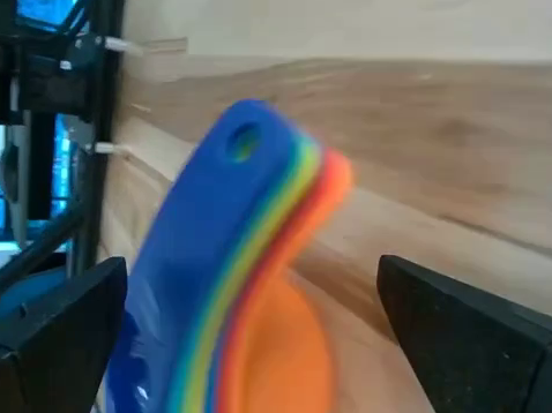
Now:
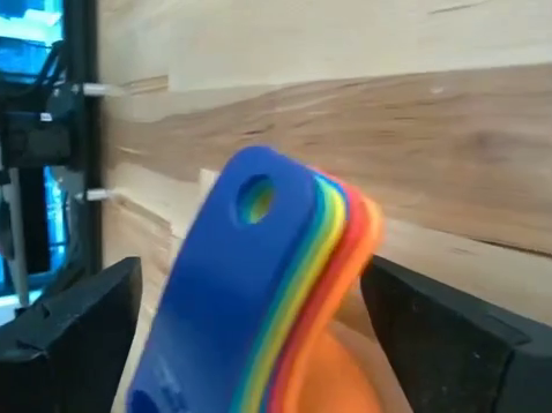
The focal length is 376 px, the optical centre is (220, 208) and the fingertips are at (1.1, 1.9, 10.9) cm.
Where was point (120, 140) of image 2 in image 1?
[134, 97]
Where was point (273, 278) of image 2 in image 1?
[243, 215]
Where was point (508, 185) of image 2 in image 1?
[469, 168]
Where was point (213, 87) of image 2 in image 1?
[226, 54]
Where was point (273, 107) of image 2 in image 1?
[278, 79]
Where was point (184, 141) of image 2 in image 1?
[194, 104]
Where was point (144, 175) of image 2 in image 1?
[153, 134]
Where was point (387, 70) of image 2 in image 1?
[383, 55]
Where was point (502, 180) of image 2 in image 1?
[465, 164]
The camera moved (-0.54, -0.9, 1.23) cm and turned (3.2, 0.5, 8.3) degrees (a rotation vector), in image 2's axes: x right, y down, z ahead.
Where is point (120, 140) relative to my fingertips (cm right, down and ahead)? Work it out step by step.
Match in image 1: (134, 97)
Lens distortion: small
Corrected for the turn = (134, 97) rotated by (-3.2, -0.5, -8.3) degrees = (118, 133)
Shift in y = 133 - 140 = -7 px, too small to triangulate
Depth by eye ≈ 34.0 cm
Right of the camera = (x - centre x) × depth / focal length = (120 - 220) × 34.0 / 376 = -9.0 cm
Down from the camera = (y - centre y) × depth / focal length = (140 - 208) × 34.0 / 376 = -6.1 cm
Offset = (right, down, depth) - fingertips = (-9.0, -6.1, 34.0) - (1.1, 1.9, 10.9) = (-10.1, -8.0, 23.1) cm
If I closed now, would that point be between the fingertips? no
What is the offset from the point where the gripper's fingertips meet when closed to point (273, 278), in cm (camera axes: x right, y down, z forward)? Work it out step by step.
Match in image 1: (243, 215)
Lens distortion: small
Corrected for the turn = (243, 215) rotated by (-3.2, -0.5, -8.3) degrees = (242, 233)
Shift in y = 233 - 278 = -45 px
Pixels from centre = 233 - 208 = 25 px
Depth = (focal length × move down - pixels from centre × move ahead) / shift = (376 × (-0.9) - 25 × 1.23) / (-45) = (-338.4 - 30.75) / (-45) = -369.15 / (-45) = 8.2 cm
Right of the camera = (x - centre x) × depth / focal length = (273 - 220) × 8.2 / 376 = 1.2 cm
Down from the camera = (y - centre y) × depth / focal length = (278 - 208) × 8.2 / 376 = 1.5 cm
Offset = (right, down, depth) - fingertips = (1.2, 1.5, 8.2) - (1.1, 1.9, 10.9) = (0.1, -0.4, -2.7) cm
If I closed now, would that point be between the fingertips? maybe
